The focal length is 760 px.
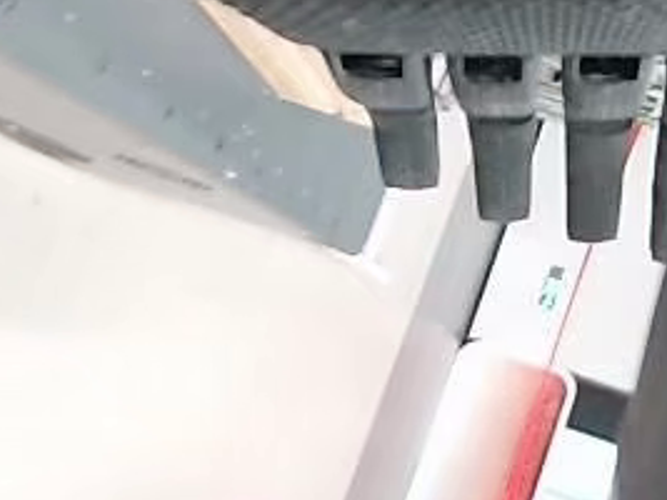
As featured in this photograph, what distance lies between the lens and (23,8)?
1.774 feet

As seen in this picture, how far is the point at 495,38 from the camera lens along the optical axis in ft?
0.264

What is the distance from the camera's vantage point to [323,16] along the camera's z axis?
78 millimetres

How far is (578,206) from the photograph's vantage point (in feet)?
0.552

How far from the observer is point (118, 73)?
63.6 centimetres

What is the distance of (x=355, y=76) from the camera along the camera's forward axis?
131mm

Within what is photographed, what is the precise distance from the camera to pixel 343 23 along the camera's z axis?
8.0 centimetres
